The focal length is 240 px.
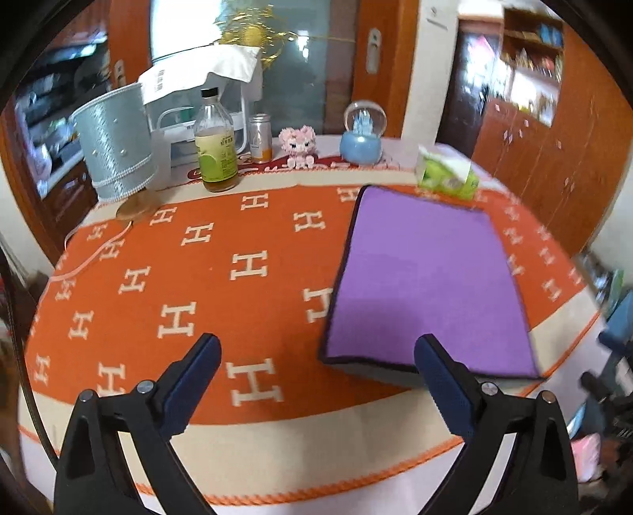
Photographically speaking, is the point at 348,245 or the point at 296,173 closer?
the point at 348,245

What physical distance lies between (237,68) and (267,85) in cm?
23.2

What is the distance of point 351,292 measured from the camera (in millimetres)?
278

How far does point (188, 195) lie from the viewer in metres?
0.42

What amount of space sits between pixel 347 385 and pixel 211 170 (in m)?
0.40

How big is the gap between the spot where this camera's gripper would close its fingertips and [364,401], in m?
0.12

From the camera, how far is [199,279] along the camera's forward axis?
0.28m

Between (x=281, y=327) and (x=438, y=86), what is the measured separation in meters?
0.89

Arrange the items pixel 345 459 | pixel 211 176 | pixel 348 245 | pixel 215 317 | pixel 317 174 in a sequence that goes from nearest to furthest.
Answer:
pixel 345 459 → pixel 215 317 → pixel 348 245 → pixel 211 176 → pixel 317 174

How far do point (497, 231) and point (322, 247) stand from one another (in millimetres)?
375

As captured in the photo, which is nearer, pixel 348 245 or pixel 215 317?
pixel 215 317

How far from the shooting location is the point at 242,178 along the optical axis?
461 millimetres

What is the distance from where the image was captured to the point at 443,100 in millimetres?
622

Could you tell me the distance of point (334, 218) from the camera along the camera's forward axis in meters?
0.38

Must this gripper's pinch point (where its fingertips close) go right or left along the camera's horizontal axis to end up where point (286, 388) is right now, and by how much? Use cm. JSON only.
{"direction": "left", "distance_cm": 2.6}

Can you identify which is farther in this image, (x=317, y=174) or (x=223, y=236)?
(x=317, y=174)

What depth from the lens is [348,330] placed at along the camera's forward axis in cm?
24.5

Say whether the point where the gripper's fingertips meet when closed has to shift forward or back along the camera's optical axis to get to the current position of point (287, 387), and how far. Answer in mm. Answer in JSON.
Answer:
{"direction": "forward", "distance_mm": 75}

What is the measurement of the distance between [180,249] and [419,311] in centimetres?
33.3

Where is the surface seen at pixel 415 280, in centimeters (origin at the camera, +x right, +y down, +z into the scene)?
(12.9, 1.5, 29.4)

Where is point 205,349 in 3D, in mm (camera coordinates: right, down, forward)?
(-48, 36, 96)

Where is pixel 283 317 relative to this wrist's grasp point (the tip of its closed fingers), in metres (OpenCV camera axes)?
(-0.033, 0.018, 0.126)

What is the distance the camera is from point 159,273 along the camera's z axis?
286 mm

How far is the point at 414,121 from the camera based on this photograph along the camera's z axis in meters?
0.69

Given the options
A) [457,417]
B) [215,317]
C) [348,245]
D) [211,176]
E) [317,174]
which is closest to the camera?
[457,417]

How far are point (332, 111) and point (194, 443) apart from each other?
0.85 m

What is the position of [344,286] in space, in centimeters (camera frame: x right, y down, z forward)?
(3.5, 2.1, 28.3)
